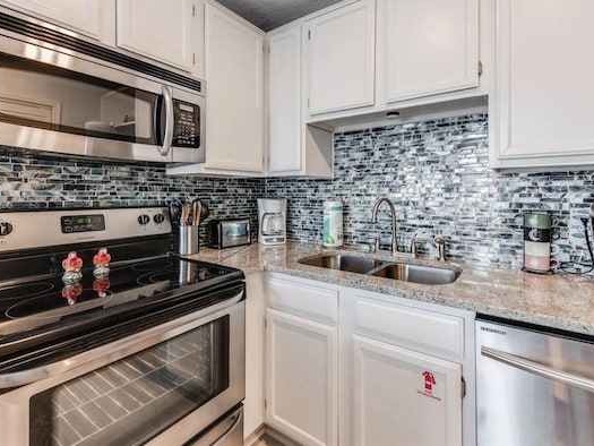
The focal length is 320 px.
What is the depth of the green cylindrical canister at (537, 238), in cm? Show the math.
Endpoints: (537, 210), (537, 273)
Actual span: about 27.2 cm
Span in the image = 273 - 210 = 63 px
Depth = focal length * actual span / span in the image = 320 * 27.2 / 63 = 138.2 cm
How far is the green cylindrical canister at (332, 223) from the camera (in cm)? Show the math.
Endpoints: (332, 199), (332, 247)
Actual span: about 30.3 cm
Span in the image = 247 - 199 = 48 px
Depth = focal length * actual span / span in the image = 320 * 30.3 / 48 = 202.0 cm
